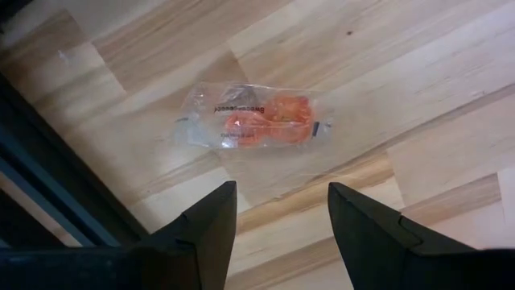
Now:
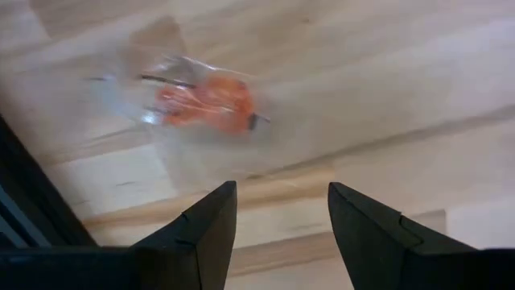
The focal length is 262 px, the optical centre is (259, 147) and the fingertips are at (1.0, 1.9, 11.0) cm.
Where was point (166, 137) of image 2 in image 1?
[236, 157]
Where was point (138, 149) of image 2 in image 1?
[211, 172]
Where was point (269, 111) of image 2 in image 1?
[329, 116]
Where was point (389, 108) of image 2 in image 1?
[430, 93]
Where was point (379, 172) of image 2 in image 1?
[429, 151]
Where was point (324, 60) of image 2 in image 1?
[370, 62]
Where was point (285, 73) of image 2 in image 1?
[338, 81]
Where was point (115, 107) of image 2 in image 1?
[196, 140]
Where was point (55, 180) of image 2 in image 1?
[140, 214]
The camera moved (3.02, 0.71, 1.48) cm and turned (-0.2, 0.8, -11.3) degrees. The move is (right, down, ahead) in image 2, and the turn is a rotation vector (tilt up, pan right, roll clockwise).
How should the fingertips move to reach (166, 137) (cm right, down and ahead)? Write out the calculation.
Match in image 1: (236, 157)
Lens distortion: small
Without the rotation = (236, 157) rotated by (0.2, -0.8, 11.3) degrees = (231, 151)
Disparity in x = 231 - 166 = 65 px
Pixels from centre = 231 - 259 = -28 px
Depth = (focal length * move right - pixels from centre * move ahead) / disparity = (262 * 3.02 - (-28) * 1.48) / 65 = (791.24 - (-41.44)) / 65 = 832.68 / 65 = 12.8 cm
Right of the camera = (x - centre x) * depth / focal length = (166 - 259) * 12.8 / 262 = -4.5 cm
Down from the camera = (y - centre y) * depth / focal length = (137 - 147) * 12.8 / 262 = -0.5 cm
From the fingertips = (right, down, depth) - fingertips = (-4.5, -0.5, 12.8) - (1.0, 1.9, 11.0) = (-5.5, -2.4, 1.8) cm
Is that point where the fingertips would close? no
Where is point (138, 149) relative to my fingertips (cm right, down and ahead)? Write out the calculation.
Match in image 1: (211, 172)
Lens distortion: small
Without the rotation = (211, 172) rotated by (0.2, -0.8, 11.3) degrees = (203, 161)
Disparity in x = 203 - 138 = 65 px
Pixels from centre = 203 - 259 = -56 px
Depth = (focal length * move right - pixels from centre * move ahead) / disparity = (262 * 3.02 - (-56) * 1.48) / 65 = (791.24 - (-82.88)) / 65 = 874.12 / 65 = 13.4 cm
Right of the camera = (x - centre x) * depth / focal length = (138 - 259) * 13.4 / 262 = -6.2 cm
Down from the camera = (y - centre y) * depth / focal length = (149 - 147) * 13.4 / 262 = 0.1 cm
From the fingertips = (right, down, depth) - fingertips = (-6.2, 0.1, 13.4) - (1.0, 1.9, 11.0) = (-7.2, -1.8, 2.4) cm
Is that point where the fingertips would close? no
